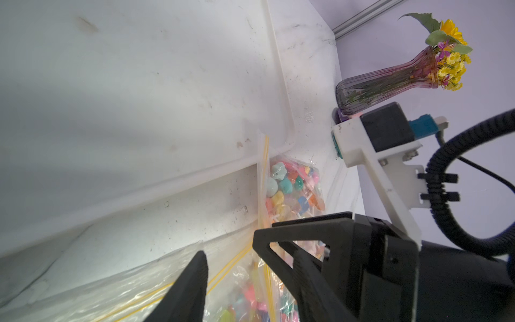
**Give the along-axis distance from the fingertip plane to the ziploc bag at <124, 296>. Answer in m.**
approximately 0.006 meters

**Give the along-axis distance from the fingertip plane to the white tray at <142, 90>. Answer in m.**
approximately 0.091 meters

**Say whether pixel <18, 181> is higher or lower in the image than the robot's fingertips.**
higher

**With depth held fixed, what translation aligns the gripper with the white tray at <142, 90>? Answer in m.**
left by 0.089 meters, then up by 0.069 meters

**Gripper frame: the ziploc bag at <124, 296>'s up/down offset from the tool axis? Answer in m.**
down by 0.042 meters

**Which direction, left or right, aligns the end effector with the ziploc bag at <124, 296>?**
left

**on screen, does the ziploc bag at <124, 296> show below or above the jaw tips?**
below

